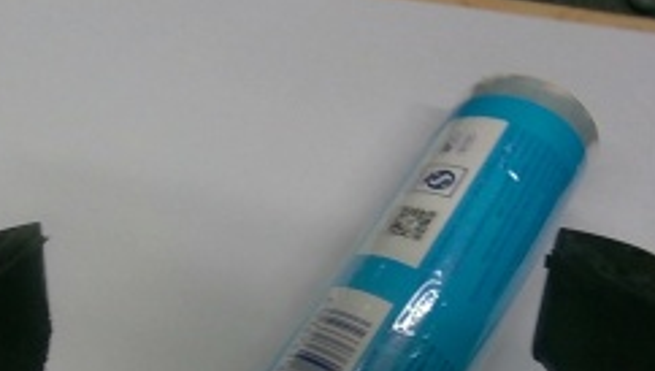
* **the roll seen at <391, 326> camera distance:** 0.191 metres.
* **the spot at pixel <190, 161> distance from lens:** 0.288 metres.
* **nearer the camera, the spot at pixel <502, 131> or the spot at pixel <215, 71>:** The spot at pixel <502, 131>.
* **camera depth of the spot at pixel <434, 55>:** 0.341 metres.
* **farther from camera (the spot at pixel <461, 326> vs the spot at pixel <234, 120>):** The spot at pixel <234, 120>.
